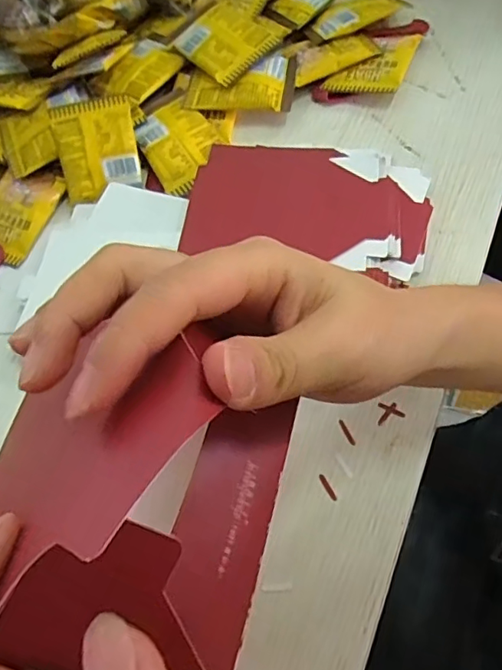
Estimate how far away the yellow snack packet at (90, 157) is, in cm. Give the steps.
Edge pixels: (74, 103), (95, 202)
Real span ≈ 8.5 cm
Apparent span = √((95 − 74)² + (202 − 103)²) = 101 px
Focal length ≈ 540 px
Distance from the camera = focal length × real span ÷ apparent span = 540 × 8.5 ÷ 101 = 45.4 cm
